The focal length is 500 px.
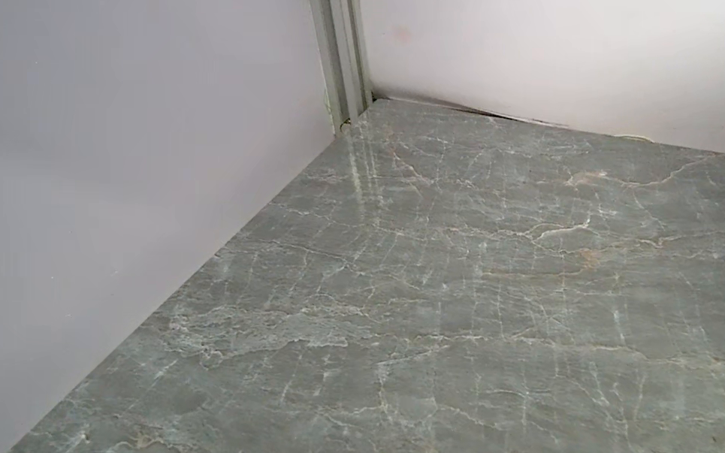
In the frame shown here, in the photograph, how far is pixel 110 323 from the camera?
32.8 centimetres

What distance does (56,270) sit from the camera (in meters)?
0.303

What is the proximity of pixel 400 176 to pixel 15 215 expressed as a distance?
212 mm

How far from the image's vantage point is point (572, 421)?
0.204 meters

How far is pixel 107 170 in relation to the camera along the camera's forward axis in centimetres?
32.1

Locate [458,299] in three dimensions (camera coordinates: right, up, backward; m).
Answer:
(0.054, -0.038, -0.275)

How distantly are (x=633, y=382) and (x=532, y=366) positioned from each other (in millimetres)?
49

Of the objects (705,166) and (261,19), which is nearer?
(705,166)

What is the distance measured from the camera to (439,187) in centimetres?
36.4

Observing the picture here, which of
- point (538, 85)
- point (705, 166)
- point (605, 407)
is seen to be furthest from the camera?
point (538, 85)

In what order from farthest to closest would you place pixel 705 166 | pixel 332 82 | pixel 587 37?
pixel 332 82, pixel 587 37, pixel 705 166

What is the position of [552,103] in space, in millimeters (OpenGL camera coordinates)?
(166, 100, -425)

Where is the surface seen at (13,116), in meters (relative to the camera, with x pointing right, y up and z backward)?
(-0.149, 0.043, -0.280)

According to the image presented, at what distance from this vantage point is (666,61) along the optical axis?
365 mm

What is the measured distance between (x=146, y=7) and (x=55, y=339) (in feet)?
0.571

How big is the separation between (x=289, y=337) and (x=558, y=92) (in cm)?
29.7

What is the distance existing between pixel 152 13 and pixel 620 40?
1.035 ft

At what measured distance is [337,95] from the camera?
49.0cm

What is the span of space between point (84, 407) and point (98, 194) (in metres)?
0.108

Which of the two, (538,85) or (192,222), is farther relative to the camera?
(538,85)

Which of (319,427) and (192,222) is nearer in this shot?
(319,427)

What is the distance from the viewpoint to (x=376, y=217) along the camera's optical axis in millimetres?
347

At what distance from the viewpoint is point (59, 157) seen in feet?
0.983
